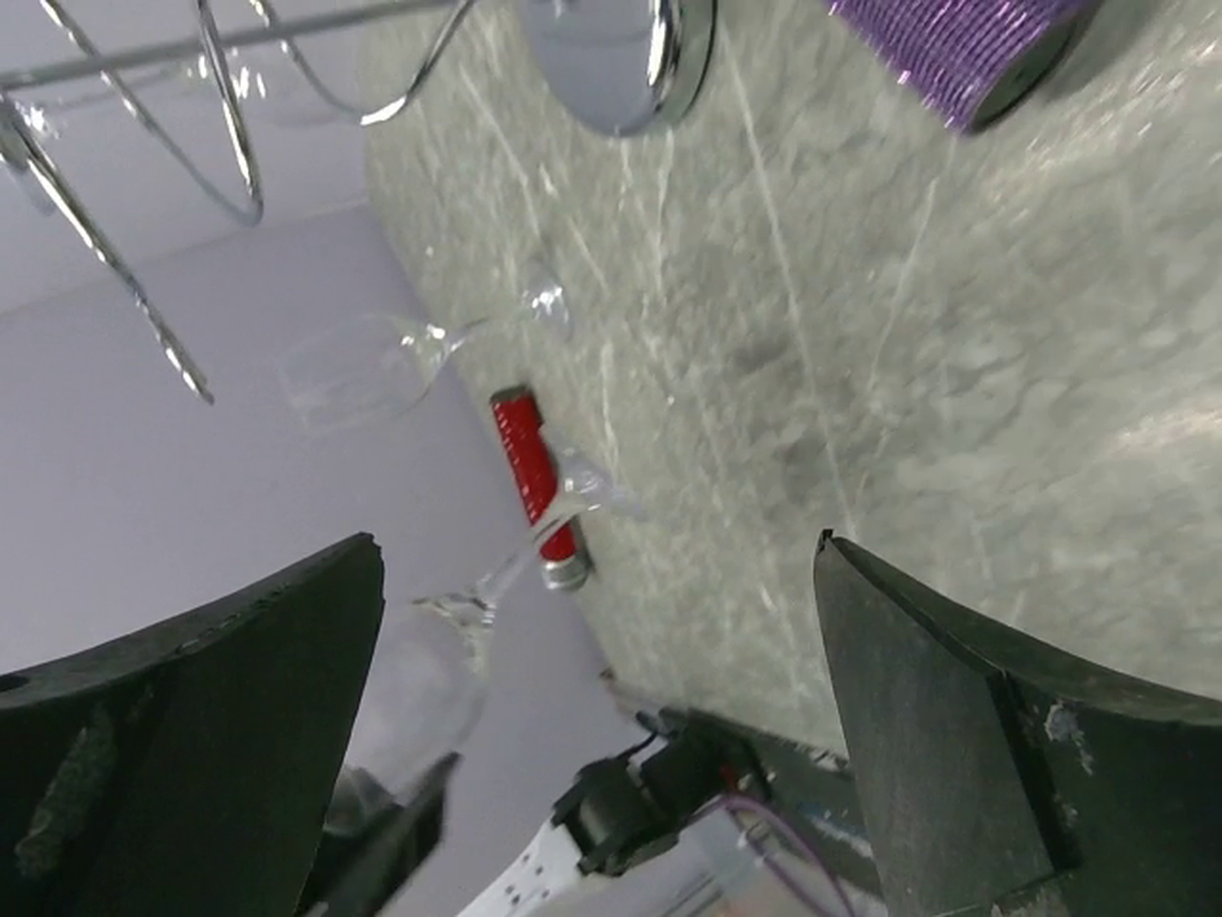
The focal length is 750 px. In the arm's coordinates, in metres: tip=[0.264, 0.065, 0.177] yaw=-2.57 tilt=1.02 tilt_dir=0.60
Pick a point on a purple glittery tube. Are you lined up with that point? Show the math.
Purple glittery tube: at (974, 56)
Spot straight below the gripper: (1123, 275)
Error right in the image ~ -0.044 m
Error up in the image ~ 0.048 m
Image right, in the arm's axes = (cos(yaw), sin(yaw)) = (cos(-2.57), sin(-2.57)) = (-0.841, -0.541)
Image up, in the arm's axes = (-sin(yaw), cos(yaw)) = (0.541, -0.841)
Move = error right * image right + error up * image up = -0.044 * (-0.841, -0.541) + 0.048 * (0.541, -0.841) = (0.063, -0.017) m
Goal = tip + move = (0.264, 0.065) + (0.063, -0.017) = (0.327, 0.048) m
Length of the move = sqrt(0.063**2 + (-0.017)**2) = 0.065 m
Lined up (within 0.02 m)? 0.065 >= 0.02, so no
